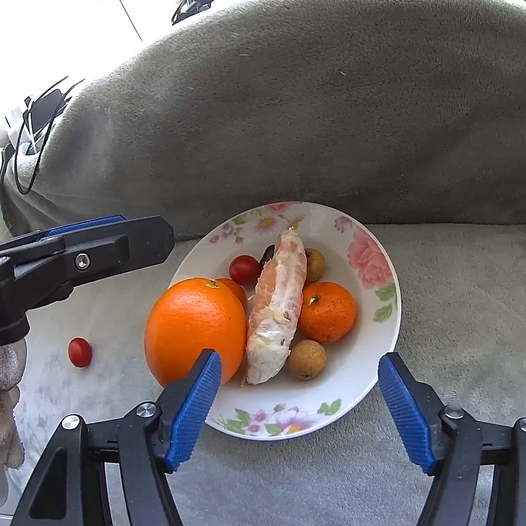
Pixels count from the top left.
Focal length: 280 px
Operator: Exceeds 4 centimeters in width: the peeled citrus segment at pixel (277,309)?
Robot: no
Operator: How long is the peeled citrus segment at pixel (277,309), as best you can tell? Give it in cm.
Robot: 10.6
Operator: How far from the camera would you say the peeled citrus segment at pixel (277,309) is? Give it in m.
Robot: 0.158
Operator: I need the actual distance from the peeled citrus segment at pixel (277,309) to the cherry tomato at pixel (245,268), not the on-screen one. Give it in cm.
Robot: 6.8
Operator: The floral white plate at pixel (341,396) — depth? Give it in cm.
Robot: 14.9
